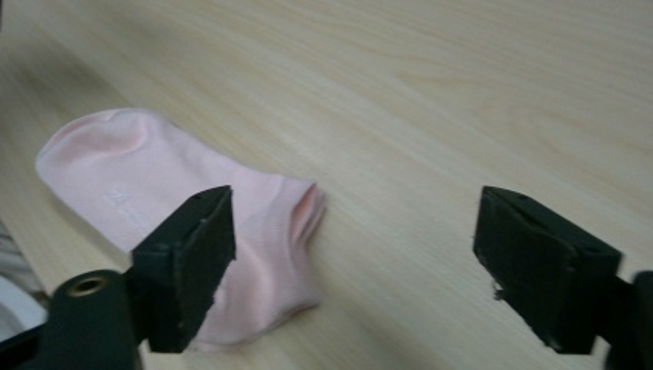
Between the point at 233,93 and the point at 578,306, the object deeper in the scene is the point at 233,93.
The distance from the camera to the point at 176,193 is 0.189 metres.
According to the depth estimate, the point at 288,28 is 0.275 metres from the camera.
